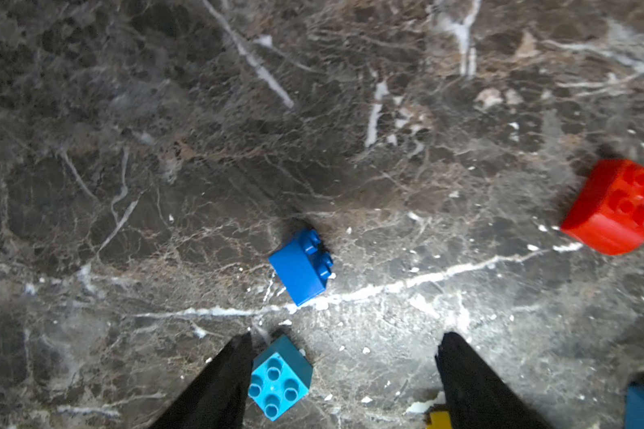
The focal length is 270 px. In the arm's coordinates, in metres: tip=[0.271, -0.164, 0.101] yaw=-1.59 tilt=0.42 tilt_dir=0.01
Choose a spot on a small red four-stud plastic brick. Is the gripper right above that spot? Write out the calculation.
Small red four-stud plastic brick: pixel (614, 216)
Going straight down, the gripper lands at: (343, 264)
Offset right in the picture ≈ 0.153 m
Offset up in the picture ≈ 0.033 m
Picture right, in the arm's axes = (cos(yaw), sin(yaw)) = (cos(-1.59), sin(-1.59)) = (-0.019, -1.000)
Picture up, in the arm's axes = (-sin(yaw), cos(yaw)) = (1.000, -0.019)
Move = offset right × picture right + offset up × picture up = 0.153 × (-0.019, -1.000) + 0.033 × (1.000, -0.019) = (0.030, -0.154) m
Goal = tip + move = (0.271, -0.164) + (0.030, -0.154) = (0.301, -0.318) m
Distance to move = √(0.030² + (-0.154)²) = 0.157 m
Lined up (within 0.02 m)? 0.157 ≥ 0.02, so no
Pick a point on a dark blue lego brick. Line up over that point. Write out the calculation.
Dark blue lego brick: pixel (300, 262)
Going straight down, the gripper lands at: (343, 264)
Offset right in the picture ≈ -0.023 m
Offset up in the picture ≈ 0.011 m
Picture right, in the arm's axes = (cos(yaw), sin(yaw)) = (cos(-1.59), sin(-1.59)) = (-0.019, -1.000)
Picture up, in the arm's axes = (-sin(yaw), cos(yaw)) = (1.000, -0.019)
Move = offset right × picture right + offset up × picture up = -0.023 × (-0.019, -1.000) + 0.011 × (1.000, -0.019) = (0.011, 0.023) m
Goal = tip + move = (0.271, -0.164) + (0.011, 0.023) = (0.282, -0.141) m
Distance to move = √(0.011² + 0.023²) = 0.025 m
Lined up to begin with (within 0.02 m)? 0.025 ≥ 0.02, so no
